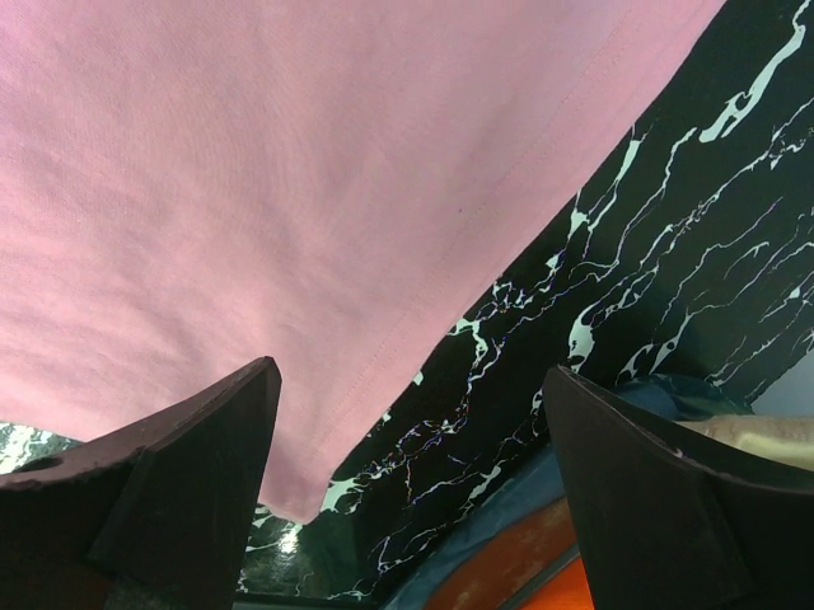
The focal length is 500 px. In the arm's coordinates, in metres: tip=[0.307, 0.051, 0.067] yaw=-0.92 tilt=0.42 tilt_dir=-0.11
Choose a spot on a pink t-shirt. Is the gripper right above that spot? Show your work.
Pink t-shirt: at (293, 181)
Spot straight below the gripper: (362, 283)
Gap right in the picture ~ -0.022 m
Gap up in the picture ~ 0.044 m
Picture right, in the arm's axes = (cos(yaw), sin(yaw)) = (cos(-0.92), sin(-0.92)) = (0.606, -0.796)
Picture up, in the arm's axes = (-sin(yaw), cos(yaw)) = (0.796, 0.606)
Move = gap right * picture right + gap up * picture up = -0.022 * (0.606, -0.796) + 0.044 * (0.796, 0.606) = (0.022, 0.044) m
Goal = tip + move = (0.307, 0.051) + (0.022, 0.044) = (0.329, 0.095) m
Length of the move = sqrt(0.022**2 + 0.044**2) = 0.049 m
Lined up (within 0.02 m)? 0.049 >= 0.02, so no
